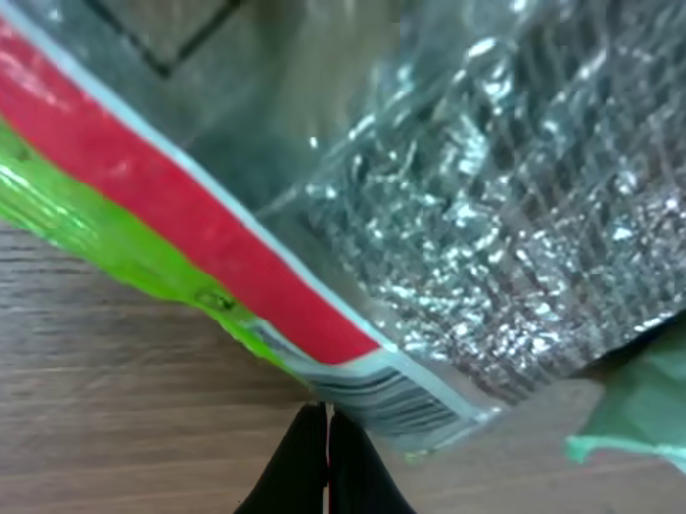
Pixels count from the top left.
Q: So how far away from us is pixel 189,421 in this picture? Reply in plain English.
A: Around 3.7 inches.
Q: I'm trying to figure out if pixel 675,410 or pixel 330,270 is closer to the camera. Which? Reply in plain English.
A: Pixel 330,270 is nearer the lens.
Q: Measure how far pixel 83,409 and pixel 82,431 are from each other. Reply in plain English.
A: 0.3 inches
Q: From the camera, how far is pixel 82,431? Reply in plain English.
A: About 3.6 inches.
Q: what is distance between pixel 675,410 and pixel 183,389
Reply in plain English.
A: Around 3.8 inches.
Q: Depth of pixel 83,409 from the viewer? Reply in plain English.
A: Roughly 3.4 inches from the viewpoint.
Q: What's the range from the camera to pixel 379,404? Reply in plain English.
A: Roughly 3.2 inches.
Q: Can you tell how far pixel 183,389 is from the camera? Reply in plain English.
A: It's about 3.5 inches away.
